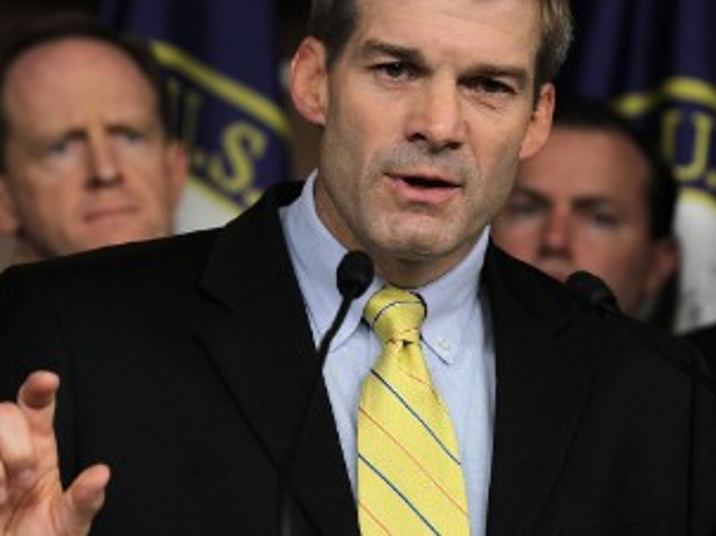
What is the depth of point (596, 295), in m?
4.887
